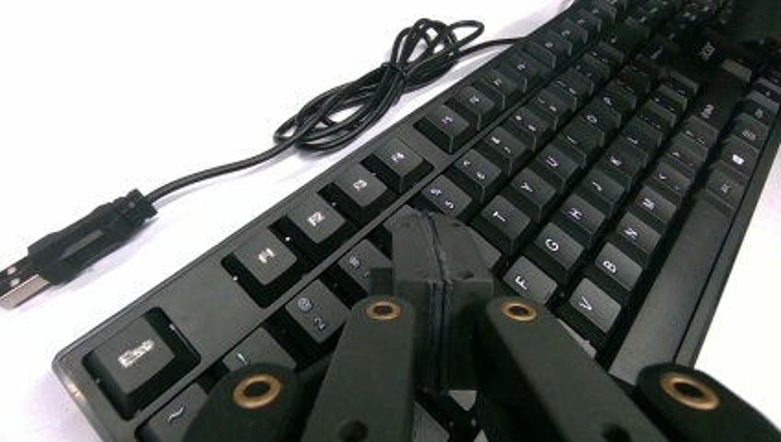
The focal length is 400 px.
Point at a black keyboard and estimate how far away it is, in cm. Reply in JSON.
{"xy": [595, 148], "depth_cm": 16.3}
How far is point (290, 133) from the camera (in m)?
0.17
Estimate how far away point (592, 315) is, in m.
0.12
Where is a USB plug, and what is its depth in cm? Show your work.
Pixel: (72, 247)
Opposite edges: (63, 230), (83, 267)
Apparent size = sqrt((83 - 63)^2 + (267 - 230)^2) = 42 px
Actual size ≈ 1.2 cm
Distance from the camera = focal length * actual size / apparent size = 400 * 1.2 / 42 = 11.4 cm
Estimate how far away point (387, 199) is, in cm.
13.2
